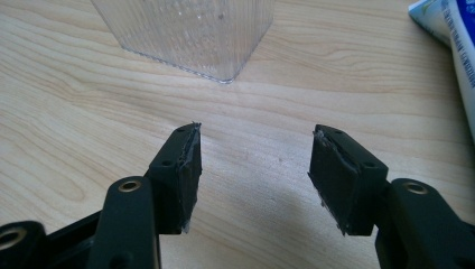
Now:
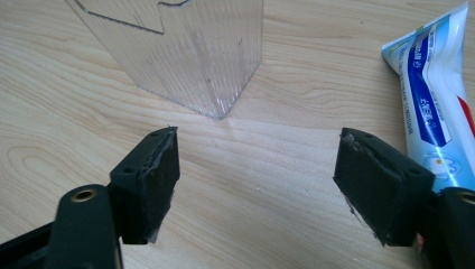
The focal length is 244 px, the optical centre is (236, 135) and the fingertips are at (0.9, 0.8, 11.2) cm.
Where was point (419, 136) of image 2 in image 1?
out of view
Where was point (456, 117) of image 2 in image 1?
out of view
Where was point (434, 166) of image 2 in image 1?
out of view
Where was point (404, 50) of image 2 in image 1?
[447, 0]
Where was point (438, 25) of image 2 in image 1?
out of view
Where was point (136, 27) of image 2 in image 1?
out of view
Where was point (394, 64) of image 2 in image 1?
[433, 19]
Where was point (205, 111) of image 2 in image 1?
[209, 75]
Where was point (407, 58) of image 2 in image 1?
[456, 5]
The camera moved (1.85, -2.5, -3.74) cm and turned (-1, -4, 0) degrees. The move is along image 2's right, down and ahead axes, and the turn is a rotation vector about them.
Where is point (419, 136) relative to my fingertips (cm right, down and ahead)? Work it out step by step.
In image 1: out of view, so can't triangulate
Depth by eye ~ 14.0 cm
Right of the camera = (x - centre x) * depth / focal length = (419 - 236) * 14.0 / 244 = 10.5 cm
Down from the camera = (y - centre y) * depth / focal length = (136 - 135) * 14.0 / 244 = 0.1 cm
From the fingertips = (right, down, depth) - fingertips = (10.5, 0.1, 14.0) - (0.9, 0.8, 11.2) = (9.6, -0.7, 2.8) cm
Between the fingers? no
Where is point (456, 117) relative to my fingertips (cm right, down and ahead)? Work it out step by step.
In image 1: out of view, so can't triangulate
Depth by eye ~ 14.4 cm
Right of the camera = (x - centre x) * depth / focal length = (456 - 236) * 14.4 / 244 = 13.0 cm
Down from the camera = (y - centre y) * depth / focal length = (117 - 135) * 14.4 / 244 = -1.1 cm
From the fingertips = (right, down, depth) - fingertips = (13.0, -1.1, 14.4) - (0.9, 0.8, 11.2) = (12.1, -1.9, 3.2) cm
Between the fingers? no
